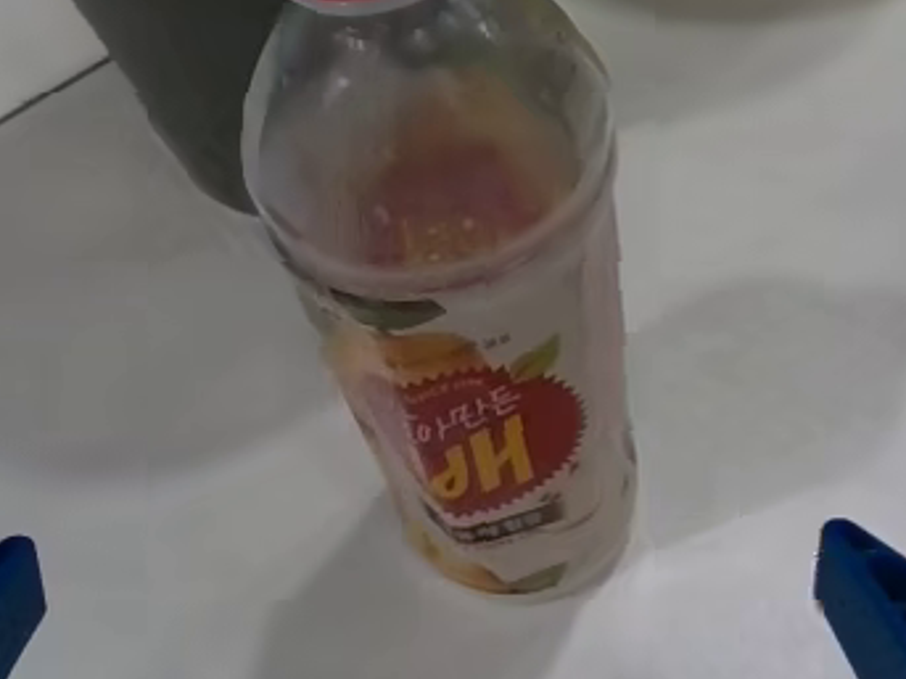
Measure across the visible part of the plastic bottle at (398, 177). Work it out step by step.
True size ≈ 6.4 cm
Opposite edges: (248, 186), (615, 164)
Size in pixels = √((615 - 248)² + (186 - 164)²) = 368 px
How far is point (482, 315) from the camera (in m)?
0.182
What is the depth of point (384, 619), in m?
0.289
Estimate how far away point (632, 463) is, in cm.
27.1
